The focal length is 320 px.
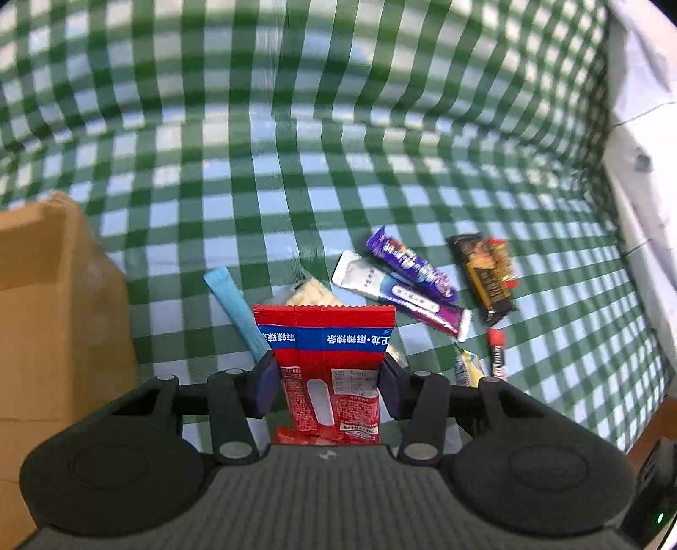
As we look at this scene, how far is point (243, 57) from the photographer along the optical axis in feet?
0.992

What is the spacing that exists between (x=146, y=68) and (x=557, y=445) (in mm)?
462

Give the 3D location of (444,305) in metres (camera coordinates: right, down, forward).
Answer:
(0.127, 0.025, 0.331)

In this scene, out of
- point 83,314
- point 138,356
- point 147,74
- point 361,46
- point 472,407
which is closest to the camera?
point 472,407

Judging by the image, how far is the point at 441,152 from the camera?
0.439 metres

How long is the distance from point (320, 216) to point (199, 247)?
135mm

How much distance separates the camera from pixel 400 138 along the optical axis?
421mm

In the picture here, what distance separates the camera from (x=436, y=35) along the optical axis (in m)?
0.315

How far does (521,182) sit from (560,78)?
0.825 feet

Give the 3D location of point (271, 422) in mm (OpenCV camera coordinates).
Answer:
(-50, 121, 249)

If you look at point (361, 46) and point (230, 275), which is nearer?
point (230, 275)

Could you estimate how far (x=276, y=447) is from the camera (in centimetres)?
6.0

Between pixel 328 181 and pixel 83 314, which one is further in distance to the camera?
pixel 328 181

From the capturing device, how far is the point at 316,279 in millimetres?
313

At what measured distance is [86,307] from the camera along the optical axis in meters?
0.161

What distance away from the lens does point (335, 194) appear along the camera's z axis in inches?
14.23

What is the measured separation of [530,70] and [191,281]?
605mm

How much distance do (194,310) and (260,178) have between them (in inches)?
6.70

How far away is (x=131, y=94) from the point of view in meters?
0.292

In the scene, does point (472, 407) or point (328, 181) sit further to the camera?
point (328, 181)

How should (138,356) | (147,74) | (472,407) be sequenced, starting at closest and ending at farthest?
(472,407) → (138,356) → (147,74)

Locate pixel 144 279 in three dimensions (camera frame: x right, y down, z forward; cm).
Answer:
(-18.3, -0.2, 27.4)

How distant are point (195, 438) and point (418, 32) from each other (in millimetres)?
530
